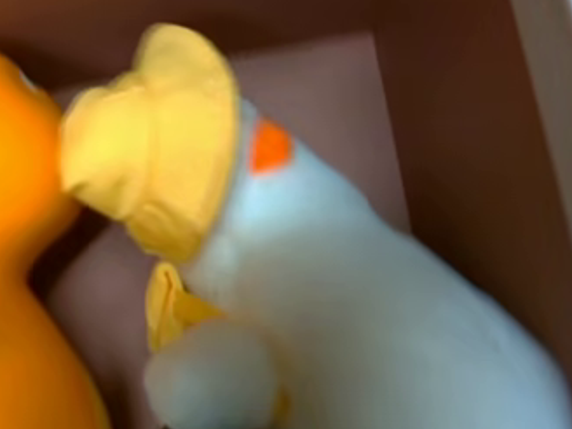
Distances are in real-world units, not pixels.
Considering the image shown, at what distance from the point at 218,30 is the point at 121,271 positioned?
72 mm

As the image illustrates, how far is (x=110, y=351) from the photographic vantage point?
155 millimetres

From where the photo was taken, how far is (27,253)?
0.388 feet

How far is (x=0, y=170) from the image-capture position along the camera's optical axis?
111mm

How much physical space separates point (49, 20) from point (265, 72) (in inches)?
2.58

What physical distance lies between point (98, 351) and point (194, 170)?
7.9cm

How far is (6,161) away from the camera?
11.2 cm

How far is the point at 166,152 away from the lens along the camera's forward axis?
104 mm

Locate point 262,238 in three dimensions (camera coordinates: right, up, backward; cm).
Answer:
(-0.5, -0.4, -10.1)

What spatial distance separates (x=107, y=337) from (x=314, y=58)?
10.3cm

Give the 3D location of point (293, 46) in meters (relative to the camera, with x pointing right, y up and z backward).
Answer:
(0.001, 0.050, -0.173)

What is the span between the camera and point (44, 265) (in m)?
0.157

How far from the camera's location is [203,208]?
0.102 m

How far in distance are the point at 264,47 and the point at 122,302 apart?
0.085 m

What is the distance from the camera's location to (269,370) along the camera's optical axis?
0.090 meters

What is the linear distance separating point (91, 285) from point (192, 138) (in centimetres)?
7.5

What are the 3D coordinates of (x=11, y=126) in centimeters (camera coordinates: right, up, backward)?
(-5.9, 1.9, -11.5)

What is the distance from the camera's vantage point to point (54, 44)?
14.1 cm
